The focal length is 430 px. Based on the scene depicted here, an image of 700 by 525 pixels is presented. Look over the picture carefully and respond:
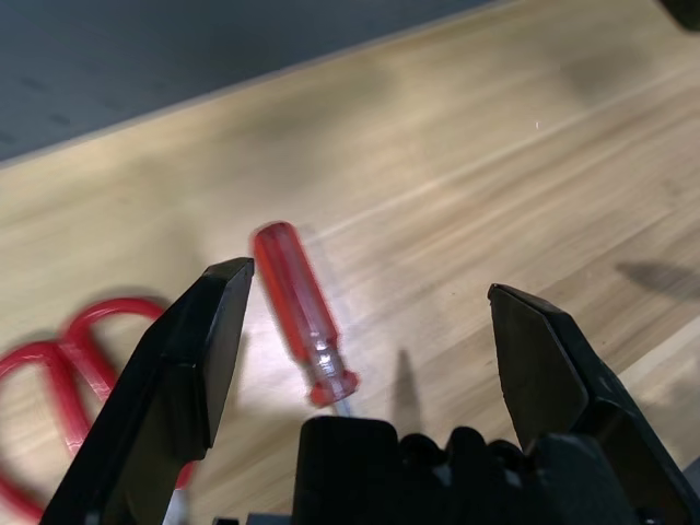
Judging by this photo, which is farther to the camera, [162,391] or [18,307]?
[18,307]

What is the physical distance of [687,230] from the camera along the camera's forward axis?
0.230m

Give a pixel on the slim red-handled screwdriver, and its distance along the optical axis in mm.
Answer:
(302, 306), 190 mm

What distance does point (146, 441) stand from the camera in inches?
2.61

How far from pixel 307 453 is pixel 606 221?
0.742 ft

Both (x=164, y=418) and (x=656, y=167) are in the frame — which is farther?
(x=656, y=167)

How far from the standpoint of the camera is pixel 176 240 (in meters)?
0.207

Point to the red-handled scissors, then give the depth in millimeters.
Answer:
(66, 351), 183 millimeters

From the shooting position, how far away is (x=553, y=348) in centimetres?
9.0

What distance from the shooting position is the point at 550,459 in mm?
62

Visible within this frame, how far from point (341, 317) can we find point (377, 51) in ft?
0.518

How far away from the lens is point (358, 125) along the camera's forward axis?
234 millimetres

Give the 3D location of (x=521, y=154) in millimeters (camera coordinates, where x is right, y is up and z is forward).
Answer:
(96, 61, 236)

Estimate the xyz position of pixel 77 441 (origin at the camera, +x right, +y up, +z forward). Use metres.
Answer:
(-0.110, -0.071, 0.173)

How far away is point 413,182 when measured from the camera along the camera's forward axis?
226 mm

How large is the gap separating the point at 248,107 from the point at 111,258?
0.344 feet

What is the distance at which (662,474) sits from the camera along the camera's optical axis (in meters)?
0.065

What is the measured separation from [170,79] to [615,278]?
0.243m

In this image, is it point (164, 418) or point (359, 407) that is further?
point (359, 407)
